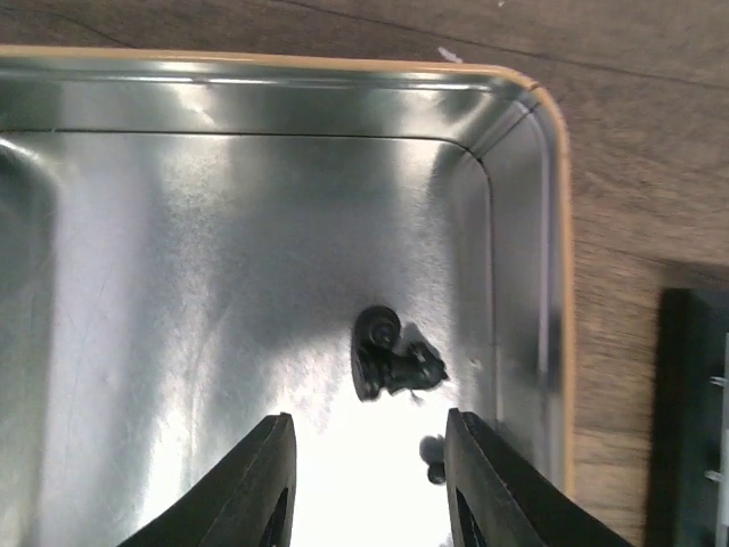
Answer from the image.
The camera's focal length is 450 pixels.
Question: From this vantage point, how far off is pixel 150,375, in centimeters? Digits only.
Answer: 15.1

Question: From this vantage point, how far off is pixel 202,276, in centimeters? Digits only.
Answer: 15.3

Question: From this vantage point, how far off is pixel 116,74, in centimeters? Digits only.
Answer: 10.8

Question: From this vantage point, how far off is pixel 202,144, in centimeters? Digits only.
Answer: 15.4

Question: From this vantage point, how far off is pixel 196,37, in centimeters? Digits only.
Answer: 15.8

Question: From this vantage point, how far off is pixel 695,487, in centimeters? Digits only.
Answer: 14.9

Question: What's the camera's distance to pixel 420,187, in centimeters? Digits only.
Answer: 16.1

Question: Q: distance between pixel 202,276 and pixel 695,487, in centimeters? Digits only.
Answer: 18.2

